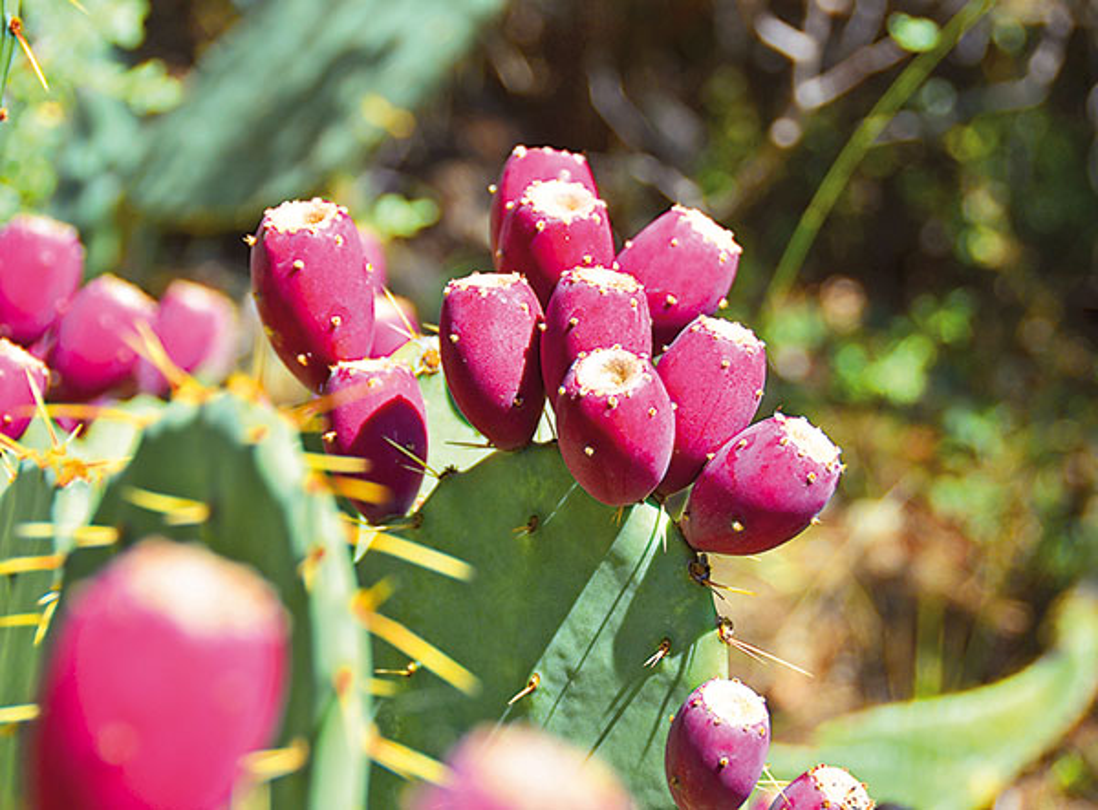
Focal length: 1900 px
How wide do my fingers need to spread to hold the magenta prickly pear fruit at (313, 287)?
Just about 3.9cm.
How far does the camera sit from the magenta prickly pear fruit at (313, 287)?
62.6cm, roughly.
